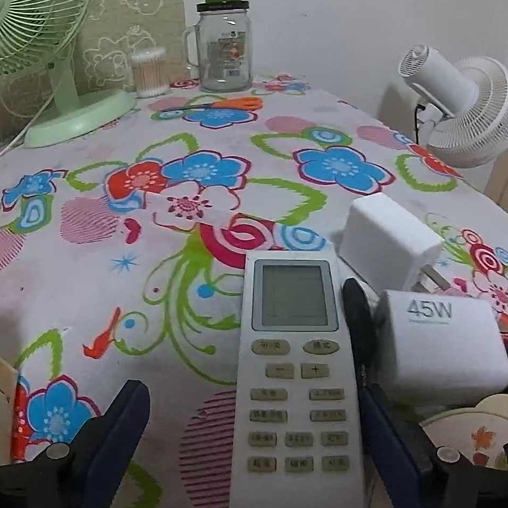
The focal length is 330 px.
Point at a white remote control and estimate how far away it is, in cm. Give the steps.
Position in the image: (297, 390)
Opposite edges: (237, 386), (356, 386)
Span in pixels = 356 - 237 = 119 px
Real span ≈ 4.1 cm
Distance = focal length * real span / span in pixels = 330 * 4.1 / 119 = 11.4 cm
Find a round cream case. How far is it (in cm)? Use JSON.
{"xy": [474, 438], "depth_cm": 9.0}
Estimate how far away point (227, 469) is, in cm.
11.1
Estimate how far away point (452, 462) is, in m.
0.064
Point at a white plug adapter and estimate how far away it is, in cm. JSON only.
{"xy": [390, 246], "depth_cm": 14.0}
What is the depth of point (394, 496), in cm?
7.2
